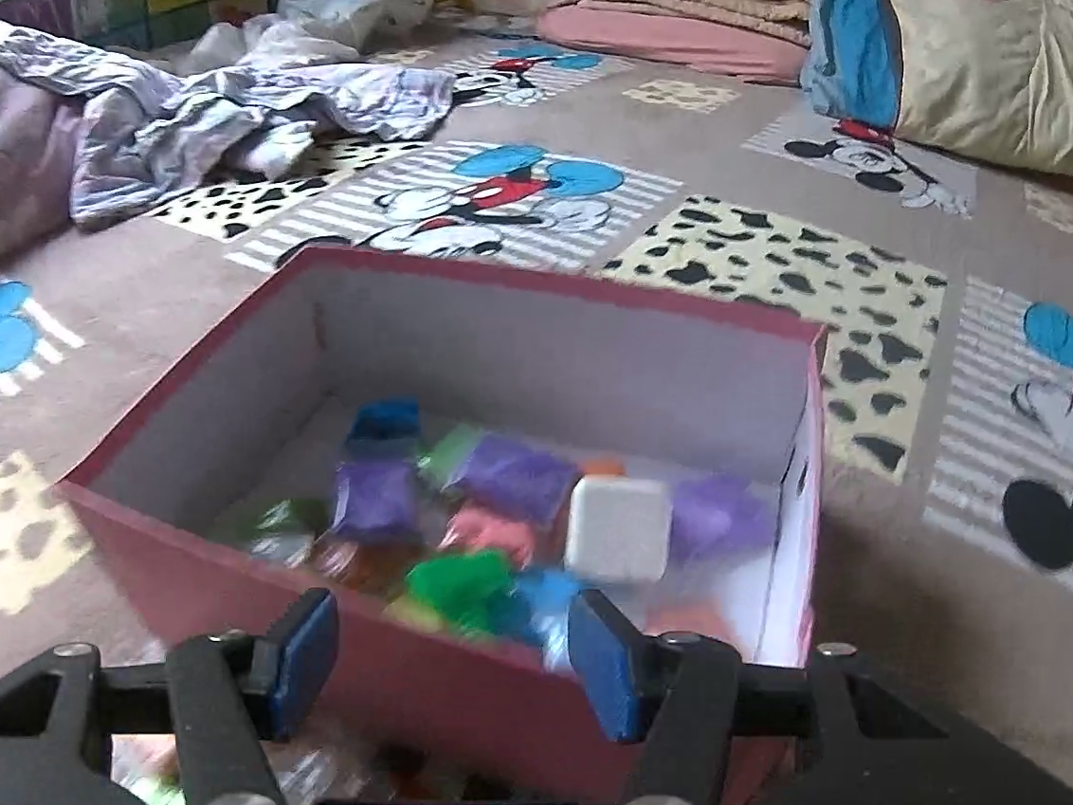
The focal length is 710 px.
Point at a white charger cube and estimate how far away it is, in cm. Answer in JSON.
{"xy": [619, 518], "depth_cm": 30.6}
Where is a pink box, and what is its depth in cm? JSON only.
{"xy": [603, 368], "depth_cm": 35.6}
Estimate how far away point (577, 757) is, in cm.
20.2
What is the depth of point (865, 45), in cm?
78.5
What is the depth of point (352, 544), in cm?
31.2
